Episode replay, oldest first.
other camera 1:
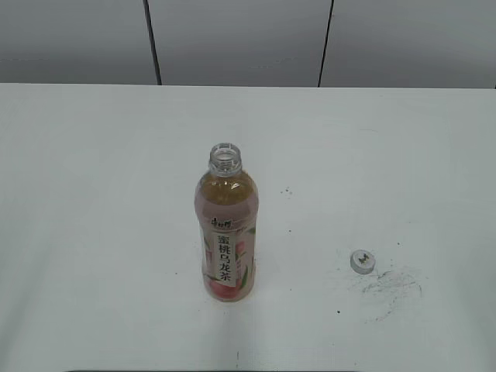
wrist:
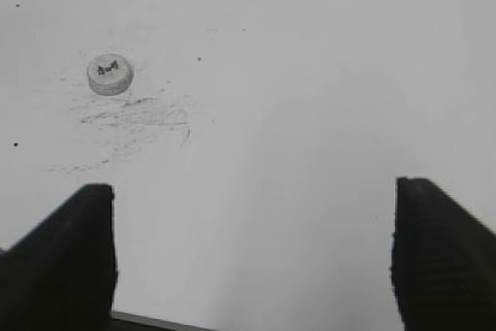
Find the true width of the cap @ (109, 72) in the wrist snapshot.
Around 3.1 centimeters across.

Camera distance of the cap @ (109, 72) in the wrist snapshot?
Somewhere near 41.7 centimeters.

